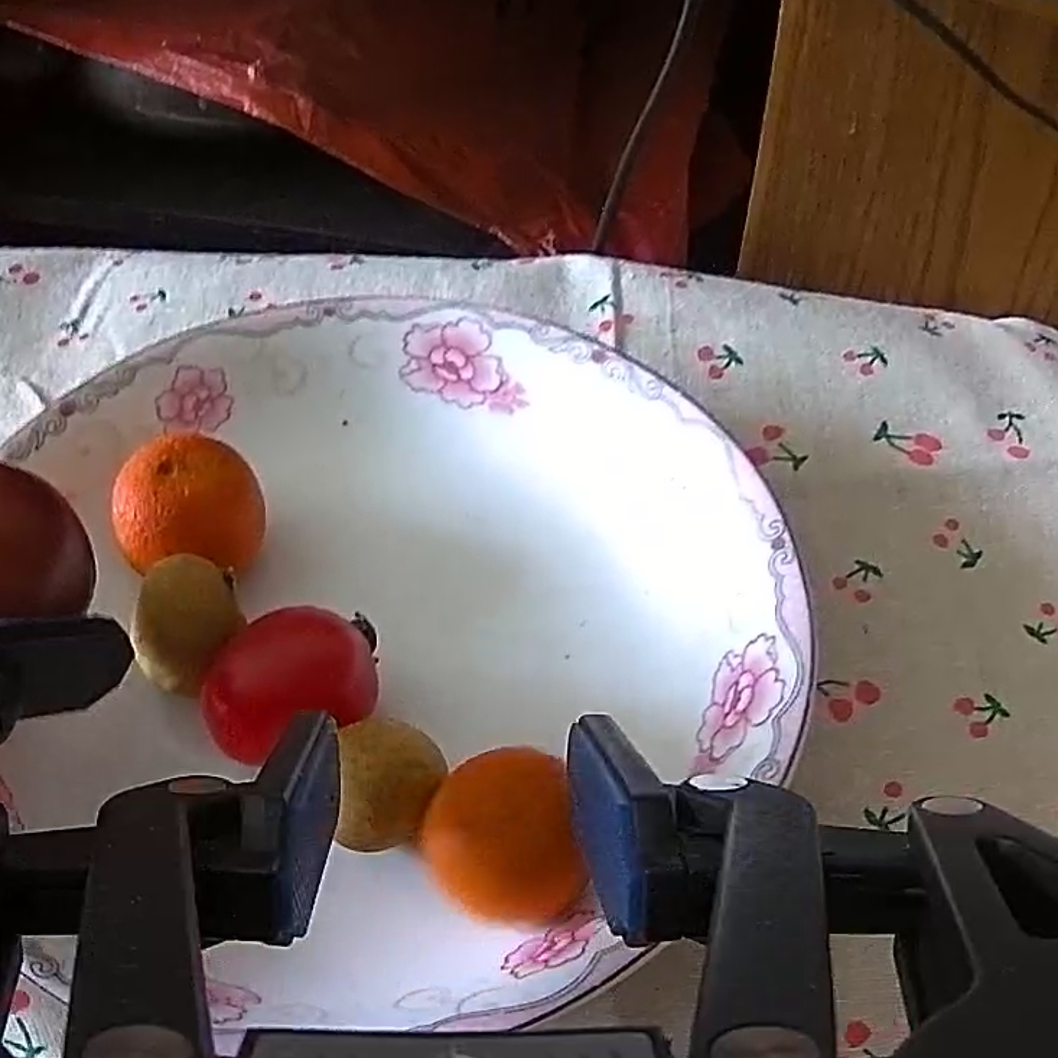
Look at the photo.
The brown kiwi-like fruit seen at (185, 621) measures 0.8 in across.
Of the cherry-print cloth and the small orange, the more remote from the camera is the cherry-print cloth.
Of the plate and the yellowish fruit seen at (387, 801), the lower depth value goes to the yellowish fruit.
